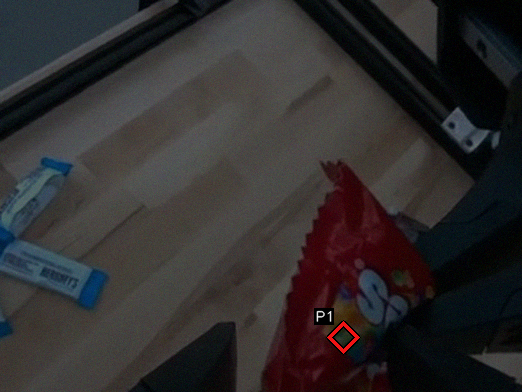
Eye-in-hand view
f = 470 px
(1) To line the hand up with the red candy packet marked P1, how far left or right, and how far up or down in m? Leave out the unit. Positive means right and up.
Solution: +0.004, +0.010
